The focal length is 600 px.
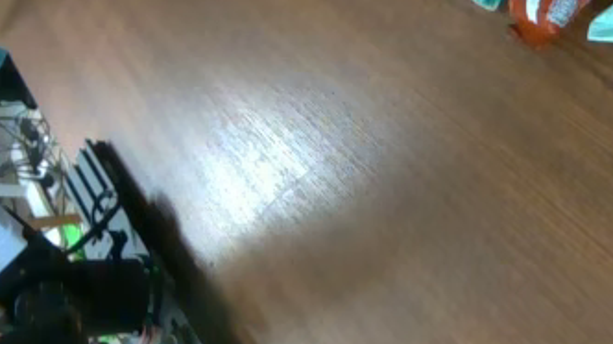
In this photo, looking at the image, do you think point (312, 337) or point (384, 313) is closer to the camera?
point (384, 313)

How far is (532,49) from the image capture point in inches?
13.76

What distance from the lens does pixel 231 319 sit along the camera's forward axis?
0.512 meters

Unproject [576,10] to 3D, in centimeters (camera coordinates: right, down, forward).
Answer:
(15.1, -9.0, 31.2)

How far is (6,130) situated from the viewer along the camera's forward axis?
2831mm

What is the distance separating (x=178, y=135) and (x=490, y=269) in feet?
1.112

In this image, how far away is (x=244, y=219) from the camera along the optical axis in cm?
51.3

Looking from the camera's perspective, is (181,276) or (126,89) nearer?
(181,276)

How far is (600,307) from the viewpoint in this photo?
31.3cm

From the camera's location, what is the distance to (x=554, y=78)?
0.338 m

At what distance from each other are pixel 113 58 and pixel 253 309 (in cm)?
34.8

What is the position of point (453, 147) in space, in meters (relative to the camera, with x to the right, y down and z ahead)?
(0.096, -0.016, 0.383)

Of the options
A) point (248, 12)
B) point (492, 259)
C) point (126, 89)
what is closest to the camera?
point (492, 259)

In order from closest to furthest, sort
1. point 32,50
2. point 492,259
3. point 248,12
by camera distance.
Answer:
point 492,259
point 248,12
point 32,50

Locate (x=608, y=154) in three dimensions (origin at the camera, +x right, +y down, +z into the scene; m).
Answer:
(0.167, -0.009, 0.315)

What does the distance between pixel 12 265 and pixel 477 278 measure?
1.049ft

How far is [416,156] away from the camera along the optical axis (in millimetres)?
401

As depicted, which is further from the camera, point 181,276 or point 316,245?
point 181,276

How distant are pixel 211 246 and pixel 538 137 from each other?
0.305 m

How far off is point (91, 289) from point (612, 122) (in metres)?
0.397

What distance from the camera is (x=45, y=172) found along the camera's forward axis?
272.7 centimetres

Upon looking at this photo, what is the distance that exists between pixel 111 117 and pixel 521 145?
47.2 cm

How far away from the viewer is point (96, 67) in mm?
709
